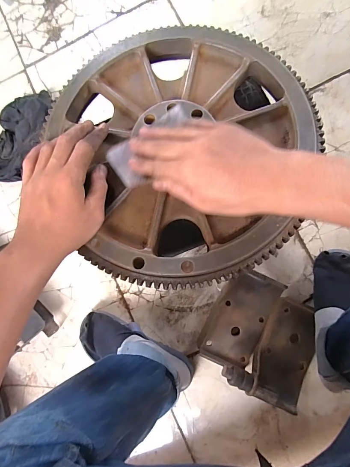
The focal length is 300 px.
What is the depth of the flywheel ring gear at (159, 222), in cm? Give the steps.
Edge pixels: (41, 138), (324, 138)
Real size ≈ 31.6 cm
Apparent size = 324 − 41 = 283 px
Distance = focal length × real size / apparent size = 300 × 31.6 / 283 = 33.5 cm
